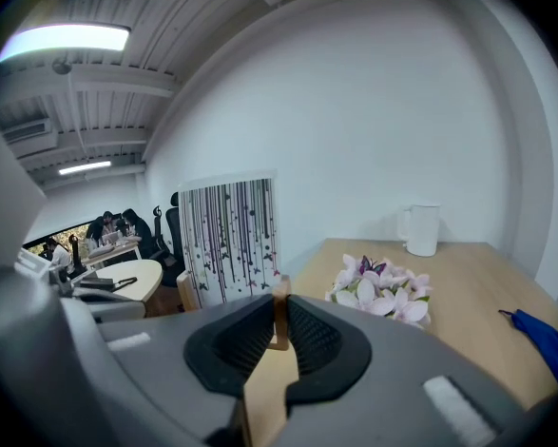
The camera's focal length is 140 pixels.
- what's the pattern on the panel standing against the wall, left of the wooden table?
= vertical stripes with butterflies
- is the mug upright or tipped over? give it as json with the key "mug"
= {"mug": "upright"}
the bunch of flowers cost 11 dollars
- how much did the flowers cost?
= 11 dollars
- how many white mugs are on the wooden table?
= there's one white mug on the table.
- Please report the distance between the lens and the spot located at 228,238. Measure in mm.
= 112
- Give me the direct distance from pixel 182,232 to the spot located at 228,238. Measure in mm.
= 49
